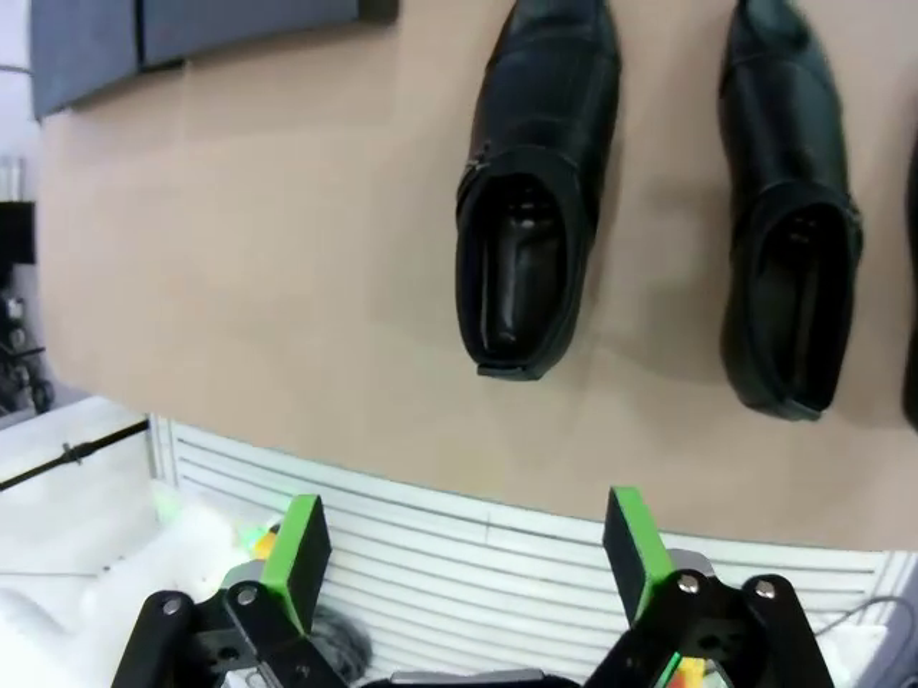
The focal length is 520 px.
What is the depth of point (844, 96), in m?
0.253
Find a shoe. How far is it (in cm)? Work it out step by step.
Location: (531, 187)
Edge pixels: (465, 174), (599, 197)
Apparent size = √((599 − 465)² + (197 − 174)²) = 136 px
True size ≈ 7.3 cm
Depth = focal length × true size / apparent size = 520 × 7.3 / 136 = 27.9 cm
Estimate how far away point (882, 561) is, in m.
0.423
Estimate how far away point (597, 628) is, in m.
0.546
